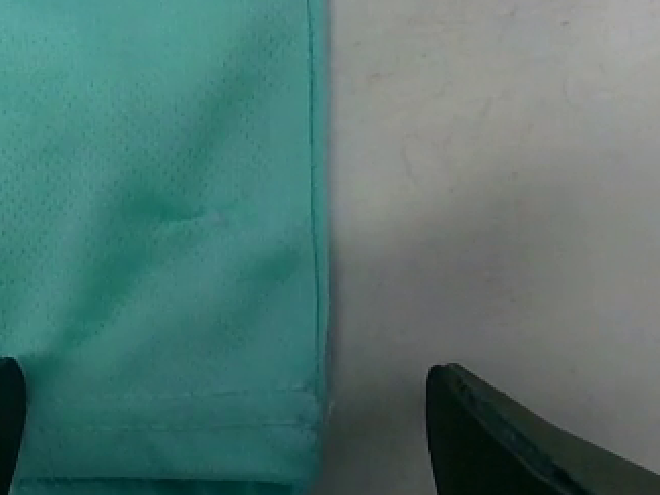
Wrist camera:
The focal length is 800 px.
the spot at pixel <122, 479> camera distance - 5.8 in
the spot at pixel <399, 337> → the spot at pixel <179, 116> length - 2.3 in
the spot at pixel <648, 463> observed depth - 6.3 in
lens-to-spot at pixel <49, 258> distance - 5.7 in
